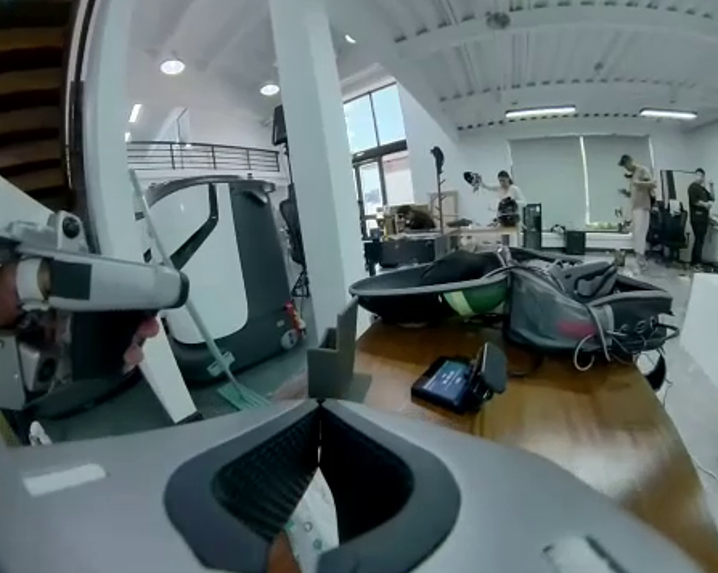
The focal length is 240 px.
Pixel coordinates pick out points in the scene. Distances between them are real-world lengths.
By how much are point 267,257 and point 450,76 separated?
3.567m

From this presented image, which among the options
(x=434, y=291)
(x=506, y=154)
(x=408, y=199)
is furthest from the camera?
(x=408, y=199)

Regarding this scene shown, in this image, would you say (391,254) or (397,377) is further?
(391,254)

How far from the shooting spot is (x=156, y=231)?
60.6cm

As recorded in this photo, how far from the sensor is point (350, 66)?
4.276 meters

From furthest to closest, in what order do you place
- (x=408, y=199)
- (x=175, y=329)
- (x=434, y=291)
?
1. (x=408, y=199)
2. (x=175, y=329)
3. (x=434, y=291)

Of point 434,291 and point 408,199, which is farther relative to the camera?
point 408,199

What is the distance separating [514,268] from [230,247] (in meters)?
1.145

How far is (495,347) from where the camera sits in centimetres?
34.9

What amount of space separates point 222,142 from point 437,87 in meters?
5.116

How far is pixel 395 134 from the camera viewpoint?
17.752 ft

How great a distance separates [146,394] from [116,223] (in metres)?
0.942

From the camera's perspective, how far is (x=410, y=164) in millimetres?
5460

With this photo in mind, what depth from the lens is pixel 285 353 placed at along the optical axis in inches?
53.22

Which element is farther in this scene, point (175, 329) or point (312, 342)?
point (312, 342)

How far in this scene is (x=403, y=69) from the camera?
7.488ft

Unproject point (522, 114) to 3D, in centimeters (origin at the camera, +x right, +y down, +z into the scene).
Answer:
(275.4, -271.8, 313.3)

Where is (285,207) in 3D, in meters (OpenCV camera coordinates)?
(-0.720, -0.788, 2.254)

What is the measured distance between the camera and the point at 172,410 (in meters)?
0.684

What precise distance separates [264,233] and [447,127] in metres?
4.909

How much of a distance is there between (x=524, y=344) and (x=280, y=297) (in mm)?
1178

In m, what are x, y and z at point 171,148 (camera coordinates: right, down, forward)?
(-4.259, -3.262, 4.114)

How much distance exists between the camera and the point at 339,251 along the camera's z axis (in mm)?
1107
